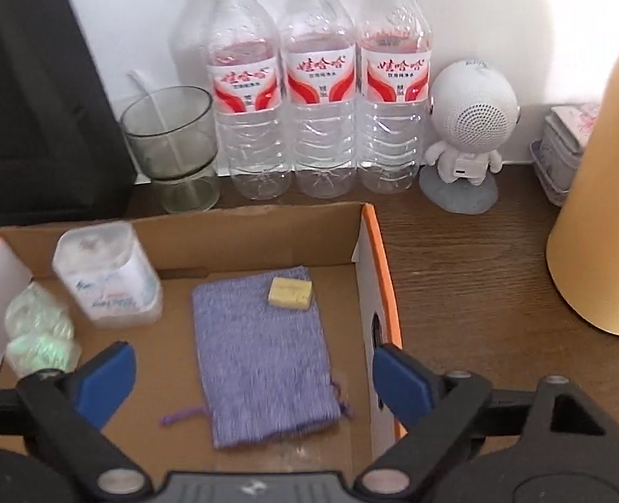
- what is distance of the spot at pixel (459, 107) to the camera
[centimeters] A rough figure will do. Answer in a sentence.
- Relative to the camera, the spot at pixel (459, 107) sits at a depth of 34 cm.
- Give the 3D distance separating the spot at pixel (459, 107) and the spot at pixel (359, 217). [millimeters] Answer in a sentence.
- The Euclidean distance from the spot at pixel (459, 107) to the spot at pixel (359, 217) measures 127 mm.
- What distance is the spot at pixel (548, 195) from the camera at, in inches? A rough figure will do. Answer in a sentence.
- The range from the camera to the spot at pixel (548, 195) is 17 in.
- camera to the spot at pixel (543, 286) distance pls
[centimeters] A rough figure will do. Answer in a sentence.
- The distance from the camera to the spot at pixel (543, 286) is 36 cm.
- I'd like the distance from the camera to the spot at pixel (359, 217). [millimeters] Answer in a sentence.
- The distance from the camera to the spot at pixel (359, 217) is 339 mm.
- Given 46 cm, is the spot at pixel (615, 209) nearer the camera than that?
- yep
